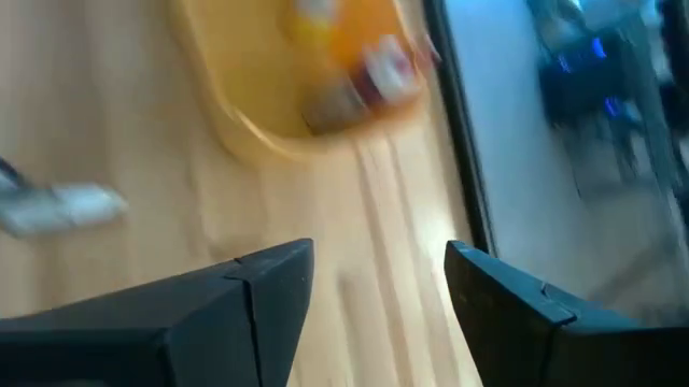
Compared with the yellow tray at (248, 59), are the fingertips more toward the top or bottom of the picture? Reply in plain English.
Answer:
The fingertips are nearer the bottom of the picture than the yellow tray at (248, 59).
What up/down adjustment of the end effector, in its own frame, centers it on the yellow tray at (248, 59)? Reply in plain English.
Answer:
Shift 0.059 m up to line up.
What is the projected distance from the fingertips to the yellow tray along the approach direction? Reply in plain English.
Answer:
The yellow tray: 0.185 m.
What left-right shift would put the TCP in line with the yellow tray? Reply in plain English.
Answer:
Looks like 0.089 m left.
